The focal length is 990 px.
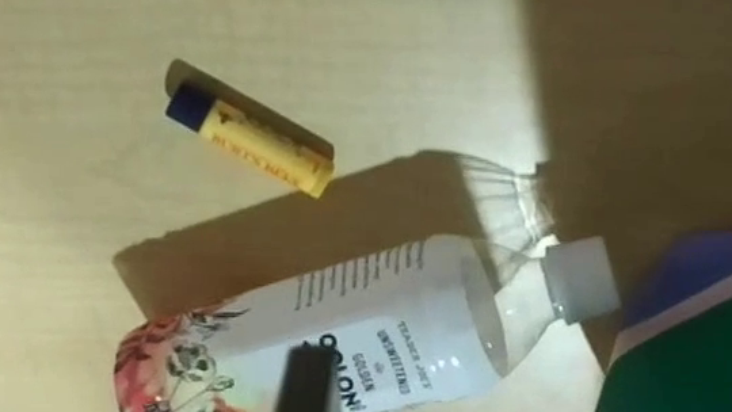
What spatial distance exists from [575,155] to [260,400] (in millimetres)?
159

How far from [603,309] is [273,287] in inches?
5.57

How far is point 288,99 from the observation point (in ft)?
1.313

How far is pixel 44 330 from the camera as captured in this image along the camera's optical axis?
46.6cm

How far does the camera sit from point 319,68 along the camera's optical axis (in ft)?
1.288

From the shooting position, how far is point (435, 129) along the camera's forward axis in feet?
1.310

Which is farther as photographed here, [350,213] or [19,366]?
[19,366]

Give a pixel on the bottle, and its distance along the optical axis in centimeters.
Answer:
(422, 330), 36.9 centimeters

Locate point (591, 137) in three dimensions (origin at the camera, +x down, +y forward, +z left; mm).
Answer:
(-27, 393, -90)

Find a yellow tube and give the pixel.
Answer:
(254, 147)

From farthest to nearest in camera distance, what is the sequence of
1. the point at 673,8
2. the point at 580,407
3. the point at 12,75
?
the point at 580,407 > the point at 12,75 > the point at 673,8

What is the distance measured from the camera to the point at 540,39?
377 millimetres

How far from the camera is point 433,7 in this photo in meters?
0.377

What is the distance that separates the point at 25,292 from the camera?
0.457m

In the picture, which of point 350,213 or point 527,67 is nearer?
point 527,67

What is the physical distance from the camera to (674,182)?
398 mm

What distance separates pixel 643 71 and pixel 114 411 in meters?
0.294

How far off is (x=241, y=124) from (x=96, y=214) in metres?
0.087

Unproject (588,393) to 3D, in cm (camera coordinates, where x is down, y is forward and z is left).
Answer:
(8.7, 45.2, -10.4)
